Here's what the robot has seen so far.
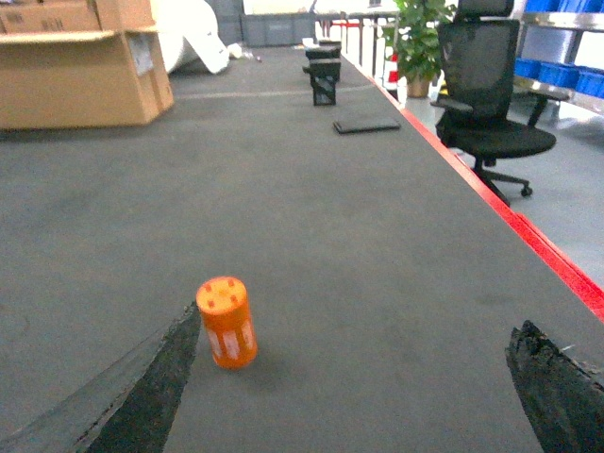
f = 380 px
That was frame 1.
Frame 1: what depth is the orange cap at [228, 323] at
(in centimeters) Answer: 33.4 cm.
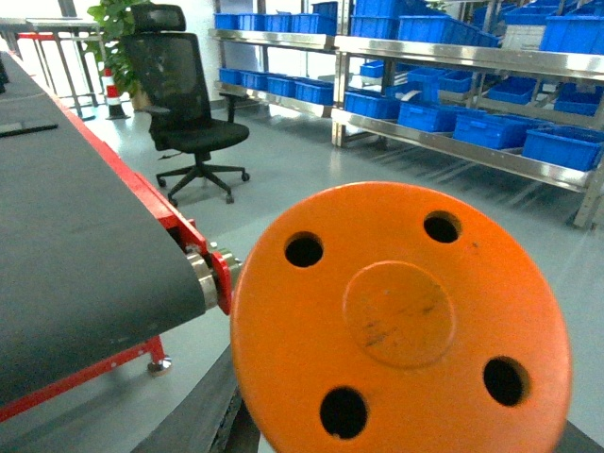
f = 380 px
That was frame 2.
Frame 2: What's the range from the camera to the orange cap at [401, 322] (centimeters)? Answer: 7.4 cm.
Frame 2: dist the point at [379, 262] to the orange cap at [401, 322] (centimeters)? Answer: 1.4 cm.
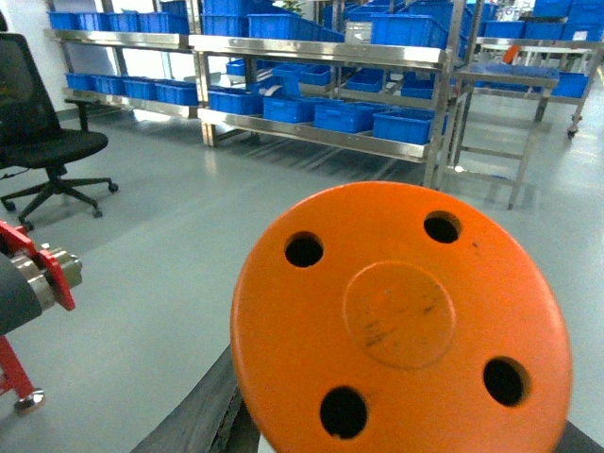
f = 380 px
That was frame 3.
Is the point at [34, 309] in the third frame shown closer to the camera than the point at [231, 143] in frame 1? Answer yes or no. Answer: Yes.
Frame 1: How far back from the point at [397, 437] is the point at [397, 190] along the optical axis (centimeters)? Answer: 38.6 cm.
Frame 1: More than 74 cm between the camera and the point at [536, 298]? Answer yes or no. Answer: No.
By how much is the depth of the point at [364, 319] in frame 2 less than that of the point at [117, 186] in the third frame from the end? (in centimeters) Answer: 67.8 cm.
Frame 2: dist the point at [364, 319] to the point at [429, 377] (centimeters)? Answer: 1.6 cm.
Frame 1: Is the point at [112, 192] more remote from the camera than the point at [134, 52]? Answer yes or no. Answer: No.
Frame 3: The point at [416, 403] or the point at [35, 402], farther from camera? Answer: The point at [35, 402].
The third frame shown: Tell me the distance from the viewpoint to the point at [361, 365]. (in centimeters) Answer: 7.2 cm.
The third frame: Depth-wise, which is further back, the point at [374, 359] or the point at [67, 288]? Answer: The point at [67, 288].
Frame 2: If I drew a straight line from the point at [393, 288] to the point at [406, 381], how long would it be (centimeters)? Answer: 1.8 cm.
